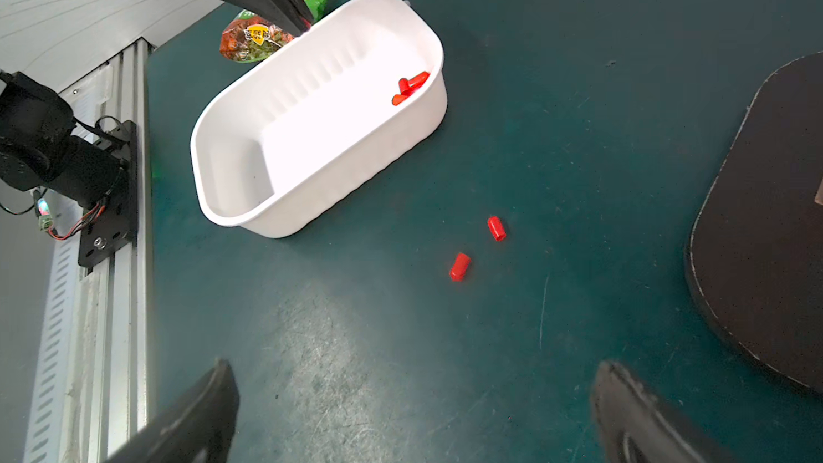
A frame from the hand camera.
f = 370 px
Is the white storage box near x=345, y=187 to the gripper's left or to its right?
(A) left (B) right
(A)
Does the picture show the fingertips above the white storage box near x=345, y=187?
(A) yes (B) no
(B)
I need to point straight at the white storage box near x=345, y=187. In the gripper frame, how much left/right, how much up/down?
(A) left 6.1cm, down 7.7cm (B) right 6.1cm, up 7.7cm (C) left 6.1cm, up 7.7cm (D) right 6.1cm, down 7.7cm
(A)
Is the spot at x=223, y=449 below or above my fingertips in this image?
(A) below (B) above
(A)
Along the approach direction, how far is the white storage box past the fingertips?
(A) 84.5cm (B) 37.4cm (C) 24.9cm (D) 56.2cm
(C)
